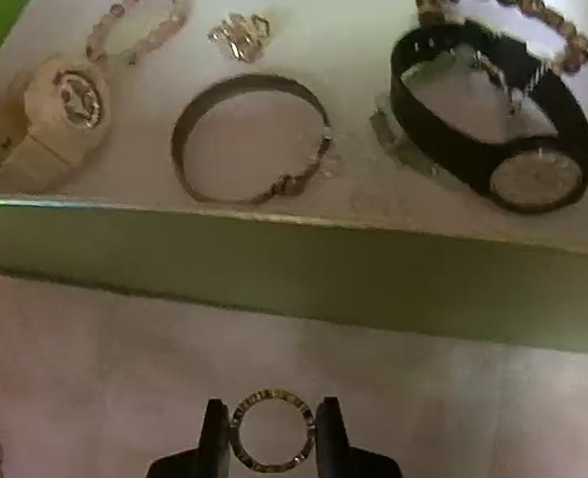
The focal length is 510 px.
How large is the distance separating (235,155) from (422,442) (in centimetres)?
12.1

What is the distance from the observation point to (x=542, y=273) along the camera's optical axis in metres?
0.091

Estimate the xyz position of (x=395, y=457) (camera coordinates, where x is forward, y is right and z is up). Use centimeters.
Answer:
(13.6, 3.0, -6.2)

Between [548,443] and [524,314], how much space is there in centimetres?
4.4

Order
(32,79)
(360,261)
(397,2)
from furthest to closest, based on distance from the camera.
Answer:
(397,2)
(32,79)
(360,261)

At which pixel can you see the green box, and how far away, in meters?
(367, 285), 0.120 meters

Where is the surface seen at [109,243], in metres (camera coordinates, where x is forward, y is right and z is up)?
(0.130, -0.048, -0.001)

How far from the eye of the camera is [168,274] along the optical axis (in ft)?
0.482

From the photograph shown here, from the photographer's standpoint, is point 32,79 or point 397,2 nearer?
point 32,79

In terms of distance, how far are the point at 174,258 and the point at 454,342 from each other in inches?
3.33

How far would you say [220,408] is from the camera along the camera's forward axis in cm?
11.2

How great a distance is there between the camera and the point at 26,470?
159 mm

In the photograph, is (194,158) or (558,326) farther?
(194,158)

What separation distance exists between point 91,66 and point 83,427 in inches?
5.69

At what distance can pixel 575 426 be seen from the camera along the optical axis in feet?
0.415

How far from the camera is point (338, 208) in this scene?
0.564 feet

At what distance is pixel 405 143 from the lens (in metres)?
0.177

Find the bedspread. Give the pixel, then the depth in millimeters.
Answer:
[534, 477], 123 millimeters

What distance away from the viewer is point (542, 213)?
15.3 centimetres
